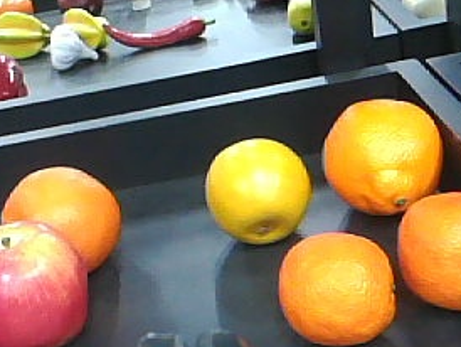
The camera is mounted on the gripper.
Measured across, the orange at 335,277 comes to 7.2 centimeters.
Measured point to point, the apple at 17,290 and the orange at 335,277 are 21.0 centimeters apart.
